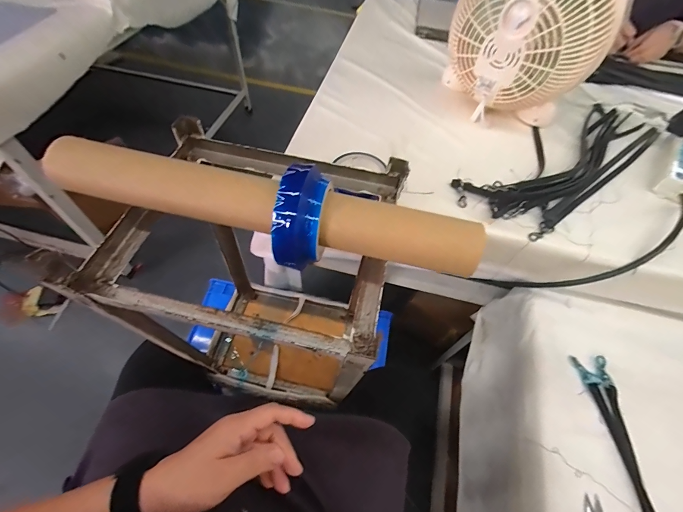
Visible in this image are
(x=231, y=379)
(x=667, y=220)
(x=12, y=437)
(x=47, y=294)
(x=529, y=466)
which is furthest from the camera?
(x=12, y=437)

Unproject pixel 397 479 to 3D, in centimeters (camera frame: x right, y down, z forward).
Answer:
(8.8, 35.3, 49.4)

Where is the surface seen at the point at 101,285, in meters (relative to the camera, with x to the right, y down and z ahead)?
(-0.272, 0.033, 0.355)

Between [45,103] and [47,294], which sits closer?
[45,103]

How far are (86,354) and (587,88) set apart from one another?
2098 millimetres

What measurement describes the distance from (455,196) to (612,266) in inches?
10.54

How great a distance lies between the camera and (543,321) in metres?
0.560

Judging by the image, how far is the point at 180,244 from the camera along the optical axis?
4.573 feet

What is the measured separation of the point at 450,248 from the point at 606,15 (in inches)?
19.45

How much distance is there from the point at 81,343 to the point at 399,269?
1.495 m

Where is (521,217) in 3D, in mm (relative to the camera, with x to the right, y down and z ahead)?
(298, -63, 519)

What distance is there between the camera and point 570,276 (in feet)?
1.755

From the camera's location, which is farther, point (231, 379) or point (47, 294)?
point (47, 294)

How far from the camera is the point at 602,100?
765mm

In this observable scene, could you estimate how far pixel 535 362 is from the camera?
522 mm

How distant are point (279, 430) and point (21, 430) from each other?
6.538ft

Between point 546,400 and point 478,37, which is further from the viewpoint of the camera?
point 478,37

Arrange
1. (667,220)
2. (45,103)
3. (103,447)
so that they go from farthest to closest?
(45,103) > (667,220) > (103,447)

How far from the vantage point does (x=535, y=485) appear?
0.427 metres

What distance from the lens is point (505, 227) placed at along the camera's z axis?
50.9 centimetres

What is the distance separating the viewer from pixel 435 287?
0.710 meters

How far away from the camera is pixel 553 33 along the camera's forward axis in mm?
493

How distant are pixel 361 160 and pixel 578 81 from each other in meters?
0.421
